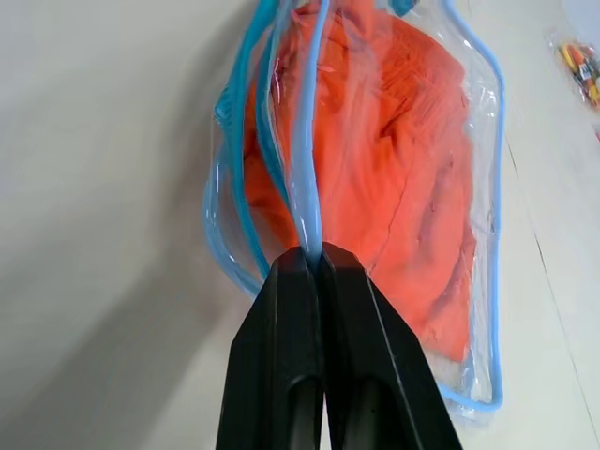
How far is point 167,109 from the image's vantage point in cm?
16.6

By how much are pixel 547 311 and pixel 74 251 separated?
1.097ft

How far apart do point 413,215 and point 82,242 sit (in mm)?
137

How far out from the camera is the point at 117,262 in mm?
135

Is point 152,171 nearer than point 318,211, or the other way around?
point 318,211

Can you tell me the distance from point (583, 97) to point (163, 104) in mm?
715

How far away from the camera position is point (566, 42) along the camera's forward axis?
649 millimetres

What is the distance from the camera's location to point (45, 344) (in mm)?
116

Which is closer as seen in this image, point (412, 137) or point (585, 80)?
point (412, 137)

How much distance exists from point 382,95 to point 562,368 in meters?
0.261

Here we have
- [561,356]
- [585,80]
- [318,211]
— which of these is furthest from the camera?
[585,80]

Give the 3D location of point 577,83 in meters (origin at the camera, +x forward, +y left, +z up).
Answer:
(0.609, -0.475, 0.232)

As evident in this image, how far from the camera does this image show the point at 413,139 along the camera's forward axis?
0.588ft

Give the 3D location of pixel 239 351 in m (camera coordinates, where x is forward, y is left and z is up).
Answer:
(0.064, 0.009, -0.022)

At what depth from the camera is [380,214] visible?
0.501ft

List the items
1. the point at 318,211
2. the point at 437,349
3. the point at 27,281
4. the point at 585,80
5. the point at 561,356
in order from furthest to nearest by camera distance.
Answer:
the point at 585,80 > the point at 561,356 > the point at 437,349 > the point at 27,281 > the point at 318,211

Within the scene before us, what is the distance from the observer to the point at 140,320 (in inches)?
5.19

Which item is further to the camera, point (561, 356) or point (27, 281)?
point (561, 356)

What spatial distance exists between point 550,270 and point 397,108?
0.253 m

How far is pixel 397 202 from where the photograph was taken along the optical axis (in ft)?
0.533

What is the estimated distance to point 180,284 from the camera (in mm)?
142

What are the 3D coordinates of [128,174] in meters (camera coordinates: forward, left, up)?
(0.148, 0.066, 0.019)
